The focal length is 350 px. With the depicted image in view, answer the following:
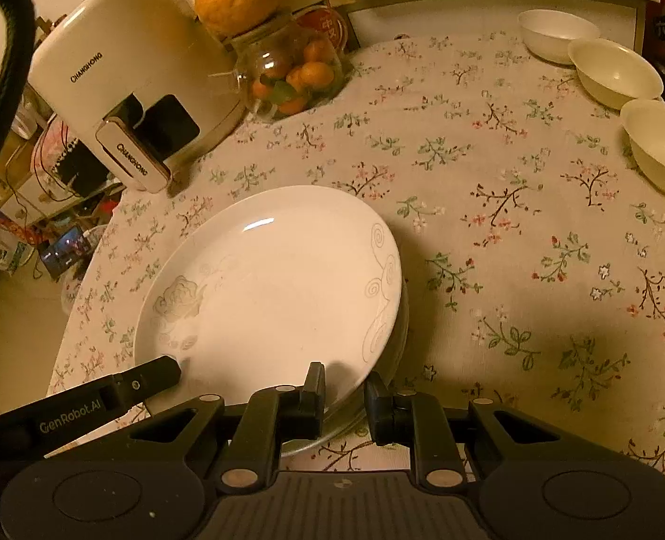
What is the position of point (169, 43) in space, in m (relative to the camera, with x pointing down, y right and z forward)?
(-0.275, -0.196, 0.321)

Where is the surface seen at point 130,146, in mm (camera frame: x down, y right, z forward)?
(-143, -229, 332)

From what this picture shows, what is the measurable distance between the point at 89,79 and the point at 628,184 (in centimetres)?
56.4

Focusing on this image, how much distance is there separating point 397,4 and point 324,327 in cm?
49.1

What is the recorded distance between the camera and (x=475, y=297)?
0.215m

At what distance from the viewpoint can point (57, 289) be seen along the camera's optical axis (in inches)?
30.24

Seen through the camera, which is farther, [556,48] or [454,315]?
[556,48]

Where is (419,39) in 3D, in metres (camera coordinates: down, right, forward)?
(-0.337, 0.122, 0.417)

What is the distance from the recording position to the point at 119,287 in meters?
0.372

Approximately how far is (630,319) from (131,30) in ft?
1.759

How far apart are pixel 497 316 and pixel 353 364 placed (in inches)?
4.31

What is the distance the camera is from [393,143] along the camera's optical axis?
319 mm

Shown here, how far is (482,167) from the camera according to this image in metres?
0.268

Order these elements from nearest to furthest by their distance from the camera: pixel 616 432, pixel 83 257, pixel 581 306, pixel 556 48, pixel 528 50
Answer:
pixel 616 432 < pixel 581 306 < pixel 556 48 < pixel 528 50 < pixel 83 257

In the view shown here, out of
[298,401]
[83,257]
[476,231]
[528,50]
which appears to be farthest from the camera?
[83,257]

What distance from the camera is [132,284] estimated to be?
36.0 centimetres

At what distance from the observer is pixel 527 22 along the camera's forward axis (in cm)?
31.8

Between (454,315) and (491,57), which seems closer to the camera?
(454,315)

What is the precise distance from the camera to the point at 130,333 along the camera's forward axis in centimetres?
32.1

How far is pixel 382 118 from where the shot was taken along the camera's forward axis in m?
0.339

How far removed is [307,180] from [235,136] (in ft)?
0.549

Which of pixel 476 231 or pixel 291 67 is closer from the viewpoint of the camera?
pixel 476 231

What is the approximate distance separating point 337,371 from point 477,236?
0.492 feet
